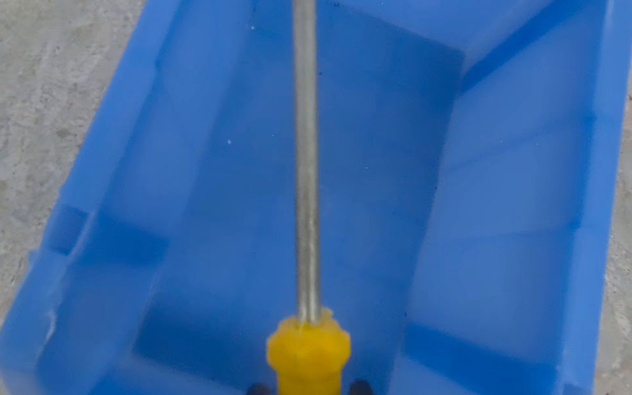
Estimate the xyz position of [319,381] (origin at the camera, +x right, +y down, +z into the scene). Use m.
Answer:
(0.000, 0.030, 0.081)

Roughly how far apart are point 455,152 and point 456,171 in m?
0.011

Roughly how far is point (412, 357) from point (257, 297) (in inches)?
3.10

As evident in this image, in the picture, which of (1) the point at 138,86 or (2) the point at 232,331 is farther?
(2) the point at 232,331

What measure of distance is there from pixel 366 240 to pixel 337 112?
0.067 m

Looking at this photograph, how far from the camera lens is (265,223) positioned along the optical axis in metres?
0.228

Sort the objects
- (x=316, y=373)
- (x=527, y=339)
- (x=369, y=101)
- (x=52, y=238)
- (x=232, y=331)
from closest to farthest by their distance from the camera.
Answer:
(x=316, y=373), (x=52, y=238), (x=527, y=339), (x=232, y=331), (x=369, y=101)

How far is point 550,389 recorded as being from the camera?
0.423 feet

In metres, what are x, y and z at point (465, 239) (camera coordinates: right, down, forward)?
(0.066, 0.016, 0.197)

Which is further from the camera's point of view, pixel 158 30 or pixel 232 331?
pixel 232 331

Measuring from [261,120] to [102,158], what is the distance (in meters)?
0.124

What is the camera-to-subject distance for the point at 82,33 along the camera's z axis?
227 millimetres

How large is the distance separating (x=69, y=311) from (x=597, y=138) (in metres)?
0.162

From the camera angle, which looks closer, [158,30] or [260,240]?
[158,30]

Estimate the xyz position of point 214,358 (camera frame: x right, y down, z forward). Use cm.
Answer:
(-4.9, 7.2, 21.7)

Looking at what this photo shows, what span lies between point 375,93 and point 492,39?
66 millimetres

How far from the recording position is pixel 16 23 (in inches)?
8.76

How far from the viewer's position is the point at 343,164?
23.6cm

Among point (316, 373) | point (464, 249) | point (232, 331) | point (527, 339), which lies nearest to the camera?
point (316, 373)

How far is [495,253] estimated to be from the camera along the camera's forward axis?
172 millimetres

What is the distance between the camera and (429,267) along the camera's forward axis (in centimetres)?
22.3

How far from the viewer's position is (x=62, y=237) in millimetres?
112

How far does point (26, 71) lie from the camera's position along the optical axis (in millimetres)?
220
